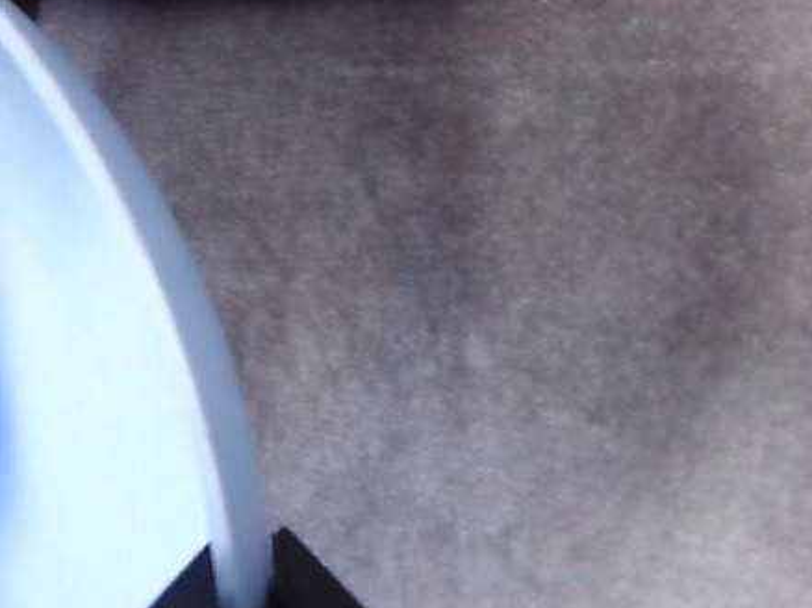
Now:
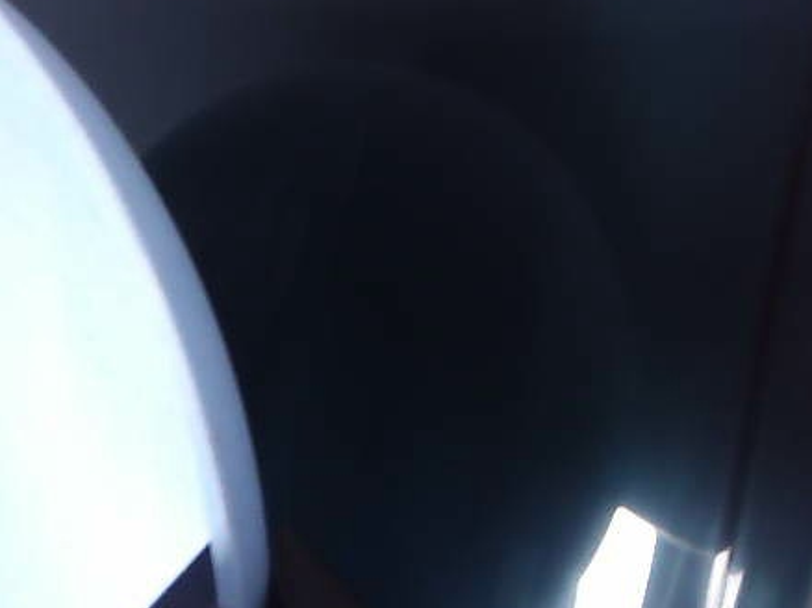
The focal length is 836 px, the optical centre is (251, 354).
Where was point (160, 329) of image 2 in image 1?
moved
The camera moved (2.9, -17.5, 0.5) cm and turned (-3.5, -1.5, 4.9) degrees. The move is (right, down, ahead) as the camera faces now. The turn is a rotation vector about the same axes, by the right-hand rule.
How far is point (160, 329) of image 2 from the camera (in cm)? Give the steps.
In image 1: it moved, so can't triangulate
Estimated depth ≈ 9.3 cm
